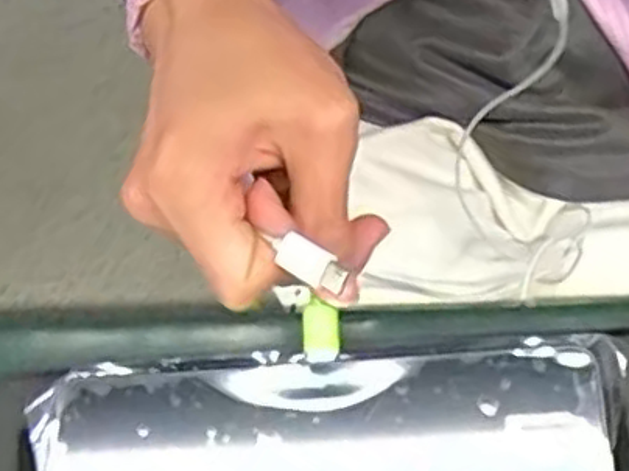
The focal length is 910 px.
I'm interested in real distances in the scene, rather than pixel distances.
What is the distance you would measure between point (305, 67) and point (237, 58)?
21 mm

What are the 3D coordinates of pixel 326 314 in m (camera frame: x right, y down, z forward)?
(0.004, 0.025, 0.284)

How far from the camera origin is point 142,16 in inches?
12.57

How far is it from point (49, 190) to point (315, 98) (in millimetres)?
906

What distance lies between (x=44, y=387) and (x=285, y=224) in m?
0.097

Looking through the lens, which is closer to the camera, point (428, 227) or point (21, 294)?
point (428, 227)

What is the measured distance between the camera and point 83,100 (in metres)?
1.153

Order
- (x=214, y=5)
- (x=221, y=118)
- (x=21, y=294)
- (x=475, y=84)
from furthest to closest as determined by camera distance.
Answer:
(x=21, y=294)
(x=475, y=84)
(x=214, y=5)
(x=221, y=118)

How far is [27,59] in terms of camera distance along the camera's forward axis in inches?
44.88

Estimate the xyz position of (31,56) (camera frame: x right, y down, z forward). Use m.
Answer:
(-0.356, -0.226, 1.145)

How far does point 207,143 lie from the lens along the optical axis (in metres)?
0.261

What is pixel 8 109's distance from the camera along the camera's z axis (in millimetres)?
1125

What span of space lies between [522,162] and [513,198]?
0.023 meters

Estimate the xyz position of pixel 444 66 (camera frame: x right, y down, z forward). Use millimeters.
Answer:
(62, -81, 432)

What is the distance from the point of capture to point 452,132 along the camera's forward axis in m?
0.459

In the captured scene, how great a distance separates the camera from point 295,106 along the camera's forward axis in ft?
0.873

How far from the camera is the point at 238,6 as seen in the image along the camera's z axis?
0.946ft

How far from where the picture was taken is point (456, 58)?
0.432 metres

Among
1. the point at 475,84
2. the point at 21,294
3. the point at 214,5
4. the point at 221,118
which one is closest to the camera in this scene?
the point at 221,118

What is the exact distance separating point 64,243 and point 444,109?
0.739 m

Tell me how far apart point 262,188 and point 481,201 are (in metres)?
0.223

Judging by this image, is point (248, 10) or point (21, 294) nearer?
point (248, 10)

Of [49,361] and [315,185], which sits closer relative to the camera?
[315,185]
